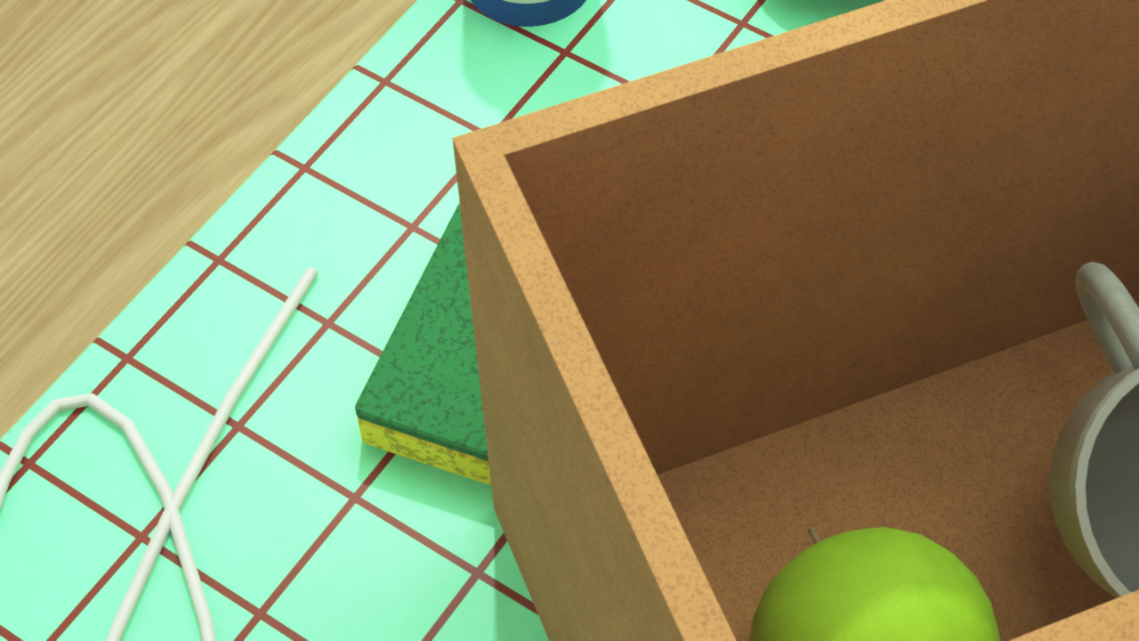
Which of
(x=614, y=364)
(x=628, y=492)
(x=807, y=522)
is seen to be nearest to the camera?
(x=628, y=492)

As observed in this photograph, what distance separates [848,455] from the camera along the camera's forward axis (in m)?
0.707

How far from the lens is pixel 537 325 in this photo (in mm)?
485

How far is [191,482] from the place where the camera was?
706 mm

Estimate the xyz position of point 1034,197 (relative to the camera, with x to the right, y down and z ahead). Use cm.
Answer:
(16.0, -4.2, 64.4)

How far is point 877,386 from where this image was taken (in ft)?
2.347

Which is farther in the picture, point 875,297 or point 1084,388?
point 1084,388

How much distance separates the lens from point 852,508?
27.36 inches

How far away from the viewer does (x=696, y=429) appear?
68.7cm

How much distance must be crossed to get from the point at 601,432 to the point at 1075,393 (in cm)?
31.6

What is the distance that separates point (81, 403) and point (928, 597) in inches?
13.21

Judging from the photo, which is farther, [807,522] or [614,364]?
[807,522]

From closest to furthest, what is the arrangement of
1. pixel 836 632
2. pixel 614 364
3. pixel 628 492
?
pixel 628 492 < pixel 836 632 < pixel 614 364

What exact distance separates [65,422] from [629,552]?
335 millimetres

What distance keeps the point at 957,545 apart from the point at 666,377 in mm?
131

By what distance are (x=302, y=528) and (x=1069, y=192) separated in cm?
30.3

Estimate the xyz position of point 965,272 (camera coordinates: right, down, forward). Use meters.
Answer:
(0.141, -0.017, 0.669)

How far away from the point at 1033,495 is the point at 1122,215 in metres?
0.108

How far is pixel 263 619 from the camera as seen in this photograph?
0.678m

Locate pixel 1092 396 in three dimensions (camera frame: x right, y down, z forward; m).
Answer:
(0.174, 0.025, 0.624)

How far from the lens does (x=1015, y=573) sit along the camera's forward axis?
0.679m

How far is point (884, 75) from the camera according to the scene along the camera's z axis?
1.811ft

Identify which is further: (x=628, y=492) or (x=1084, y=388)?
(x=1084, y=388)
